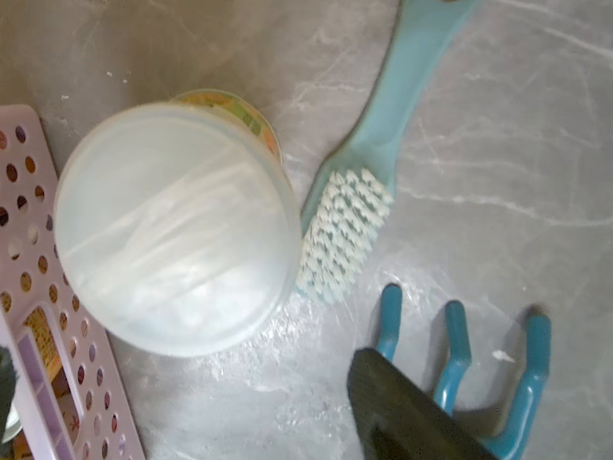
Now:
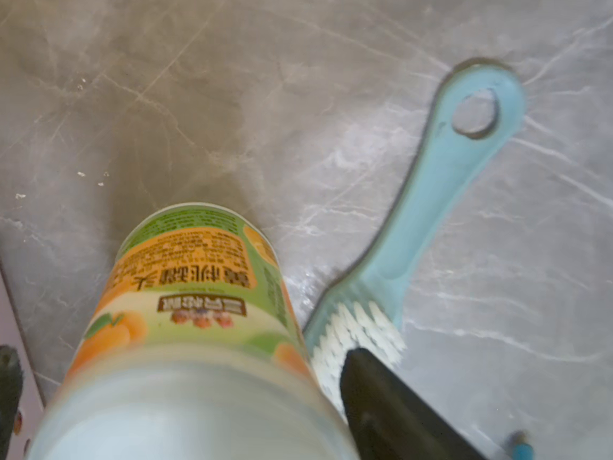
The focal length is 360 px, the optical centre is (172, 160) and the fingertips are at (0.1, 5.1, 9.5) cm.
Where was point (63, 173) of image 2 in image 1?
[95, 74]
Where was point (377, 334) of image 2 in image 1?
[370, 198]
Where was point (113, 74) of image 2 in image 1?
out of view
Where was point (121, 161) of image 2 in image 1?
[139, 59]
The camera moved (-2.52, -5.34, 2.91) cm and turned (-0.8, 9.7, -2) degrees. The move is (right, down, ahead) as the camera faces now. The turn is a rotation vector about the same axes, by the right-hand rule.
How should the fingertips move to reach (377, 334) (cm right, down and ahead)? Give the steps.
Same point in image 1: (370, 198)
Lens distortion: small
Corrected for the turn = (370, 198) rotated by (0.8, -9.7, 2) degrees = (295, 196)
Shift in y = 196 − 334 = -138 px
Pixels from centre = 196 − 160 = 36 px
Depth = (focal length × move down − pixels from centre × move ahead) / shift = (360 × (-5.34) − 36 × 2.91) / (-138) = (-1922.4 − 104.76) / (-138) = -2027.16 / (-138) = 14.7 cm
Right of the camera ≈ 8.4 cm
Down from the camera ≈ 6.6 cm
Offset = (right, down, depth) − fingertips = (8.4, 6.6, 14.7) − (0.1, 5.1, 9.5) = (8.3, 1.5, 5.2) cm
If I closed now, would that point be between the fingertips? no
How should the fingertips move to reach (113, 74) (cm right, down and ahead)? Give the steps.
Same point in image 1: out of view, so can't triangulate
Depth ≈ 14.5 cm
Right of the camera ≈ -2.4 cm
Down from the camera ≈ -3.2 cm
Offset = (right, down, depth) − fingertips = (-2.4, -3.2, 14.5) − (0.1, 5.1, 9.5) = (-2.5, -8.3, 5.0) cm
If I closed now, would that point be between the fingertips? no
